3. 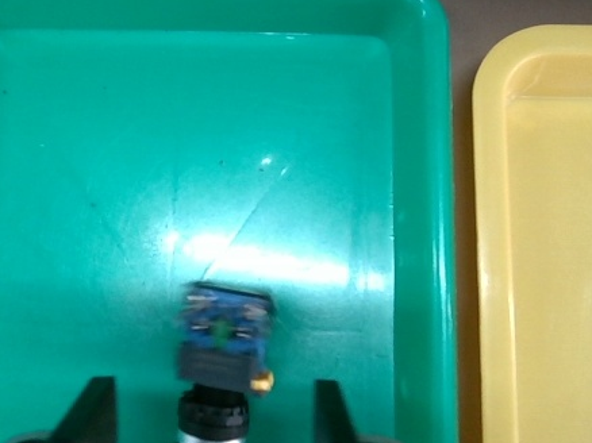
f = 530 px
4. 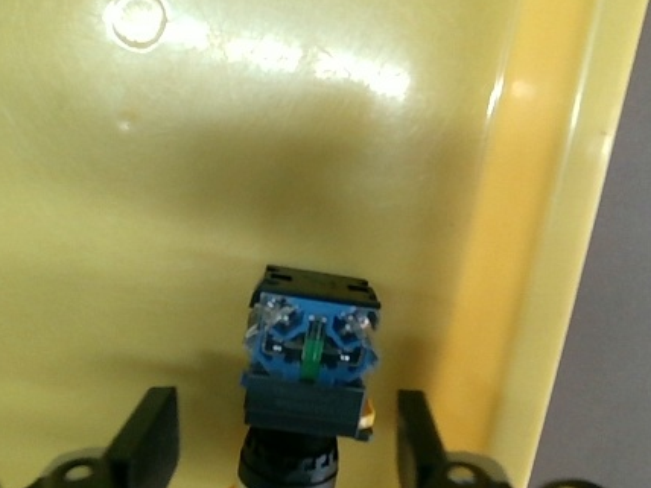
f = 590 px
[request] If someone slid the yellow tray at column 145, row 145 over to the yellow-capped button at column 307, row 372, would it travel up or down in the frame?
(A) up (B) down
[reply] B
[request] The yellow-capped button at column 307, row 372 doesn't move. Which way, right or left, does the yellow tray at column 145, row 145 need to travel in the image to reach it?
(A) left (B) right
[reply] B
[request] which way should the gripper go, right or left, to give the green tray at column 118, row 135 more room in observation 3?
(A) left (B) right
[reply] B
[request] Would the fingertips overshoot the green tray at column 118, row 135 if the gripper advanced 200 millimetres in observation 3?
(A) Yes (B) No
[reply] A
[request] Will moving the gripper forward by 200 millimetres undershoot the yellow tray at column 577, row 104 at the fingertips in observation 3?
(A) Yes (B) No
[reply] B
